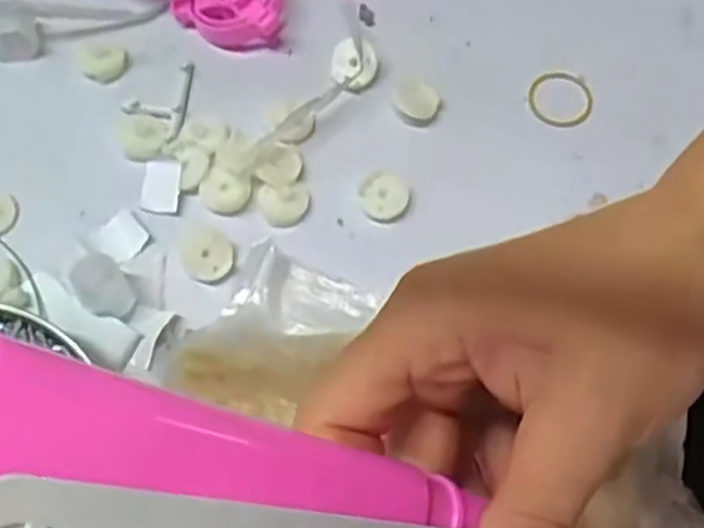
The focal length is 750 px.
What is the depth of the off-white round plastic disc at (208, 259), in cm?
33.8
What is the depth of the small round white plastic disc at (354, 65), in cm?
36.2
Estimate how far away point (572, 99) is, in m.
0.361
